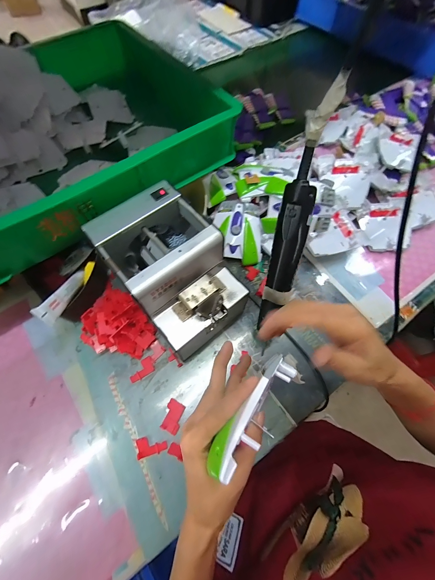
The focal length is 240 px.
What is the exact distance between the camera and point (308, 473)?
322 millimetres

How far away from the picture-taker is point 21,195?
0.342 meters

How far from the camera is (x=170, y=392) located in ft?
1.149

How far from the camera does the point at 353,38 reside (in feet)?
2.456

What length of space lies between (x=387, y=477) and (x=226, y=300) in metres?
0.253

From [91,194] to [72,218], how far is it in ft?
0.129

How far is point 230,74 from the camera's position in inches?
49.53

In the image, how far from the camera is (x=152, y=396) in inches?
13.64

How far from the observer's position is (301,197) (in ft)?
0.889

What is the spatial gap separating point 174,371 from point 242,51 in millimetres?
947

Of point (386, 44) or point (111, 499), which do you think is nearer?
point (111, 499)

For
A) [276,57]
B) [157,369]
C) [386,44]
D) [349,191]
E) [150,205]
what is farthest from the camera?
[276,57]

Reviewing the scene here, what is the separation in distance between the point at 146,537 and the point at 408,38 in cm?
123.1

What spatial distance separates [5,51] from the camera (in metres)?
0.378

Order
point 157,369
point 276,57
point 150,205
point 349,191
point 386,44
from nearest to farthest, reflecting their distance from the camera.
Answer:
point 150,205 < point 157,369 < point 349,191 < point 386,44 < point 276,57

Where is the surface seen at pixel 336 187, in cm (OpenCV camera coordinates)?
(22.4, -19.3, 45.4)

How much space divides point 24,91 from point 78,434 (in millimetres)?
531

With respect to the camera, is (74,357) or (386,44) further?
(386,44)

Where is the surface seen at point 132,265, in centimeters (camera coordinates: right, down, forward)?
(-12.3, -3.5, 34.9)

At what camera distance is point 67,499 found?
297 mm

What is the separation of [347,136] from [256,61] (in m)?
0.946

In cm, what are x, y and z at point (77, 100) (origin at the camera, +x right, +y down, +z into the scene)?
(-24.8, -33.5, 42.9)
